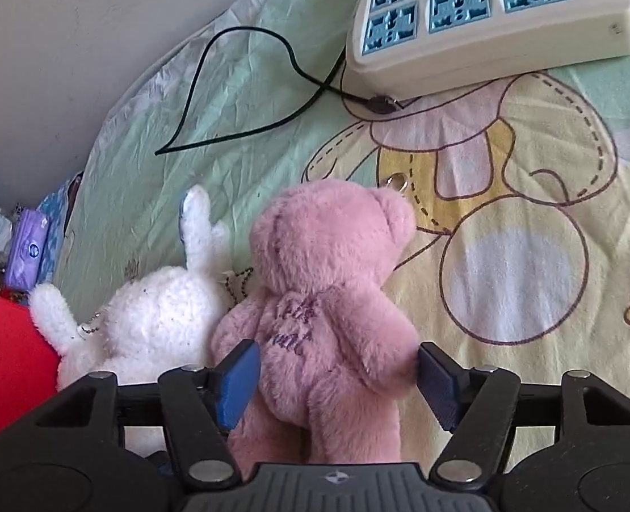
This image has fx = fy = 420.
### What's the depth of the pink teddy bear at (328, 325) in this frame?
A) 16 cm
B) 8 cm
A) 16 cm

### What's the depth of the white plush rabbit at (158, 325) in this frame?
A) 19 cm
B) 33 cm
A) 19 cm

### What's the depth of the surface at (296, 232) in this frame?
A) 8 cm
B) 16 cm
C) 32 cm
B) 16 cm

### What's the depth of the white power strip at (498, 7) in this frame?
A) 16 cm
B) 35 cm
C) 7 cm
A) 16 cm

